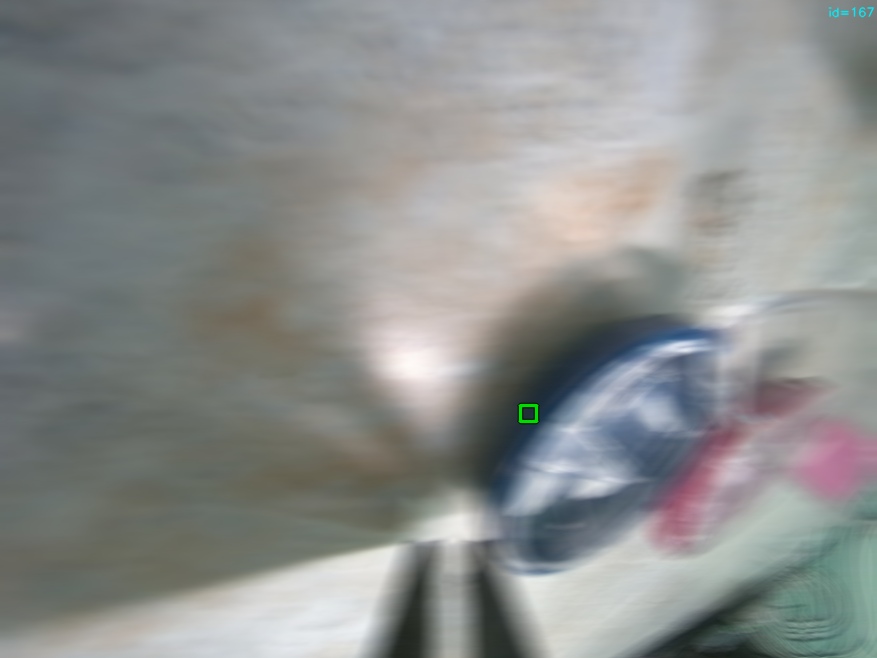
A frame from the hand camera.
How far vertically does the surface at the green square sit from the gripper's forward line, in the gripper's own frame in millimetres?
Move 32mm up.
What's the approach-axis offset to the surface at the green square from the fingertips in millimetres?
Estimated 10mm.
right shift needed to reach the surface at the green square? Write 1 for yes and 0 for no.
1
